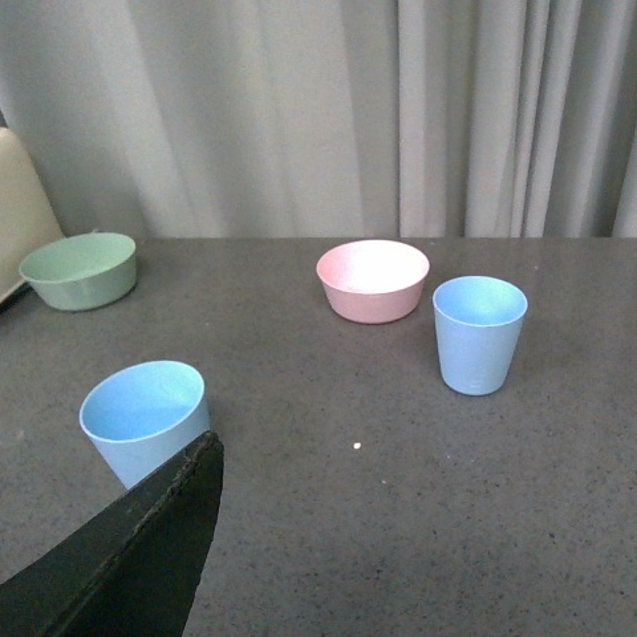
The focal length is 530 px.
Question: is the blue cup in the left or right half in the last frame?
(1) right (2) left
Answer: (1) right

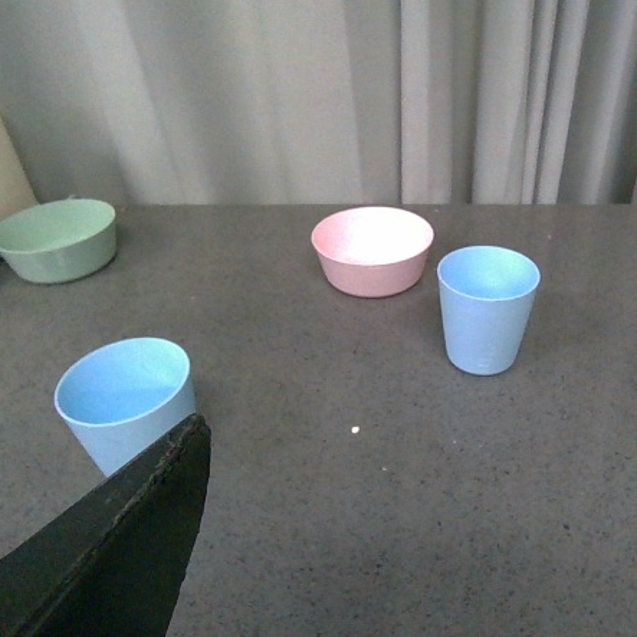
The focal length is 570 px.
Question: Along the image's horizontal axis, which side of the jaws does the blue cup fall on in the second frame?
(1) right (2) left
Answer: (1) right

